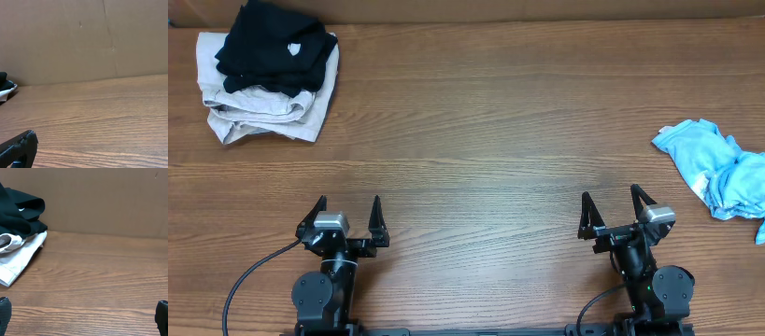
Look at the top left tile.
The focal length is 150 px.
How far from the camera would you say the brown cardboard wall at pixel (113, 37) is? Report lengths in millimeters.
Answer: Roughly 553 millimeters from the viewpoint.
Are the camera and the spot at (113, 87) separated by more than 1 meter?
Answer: No
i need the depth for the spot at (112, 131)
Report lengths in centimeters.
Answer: The camera is 36.0 centimeters from the spot at (112, 131).
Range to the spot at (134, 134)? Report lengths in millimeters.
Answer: I'd estimate 332 millimeters.
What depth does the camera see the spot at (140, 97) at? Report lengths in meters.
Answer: Somewhere near 0.457 meters.
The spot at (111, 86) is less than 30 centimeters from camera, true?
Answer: No
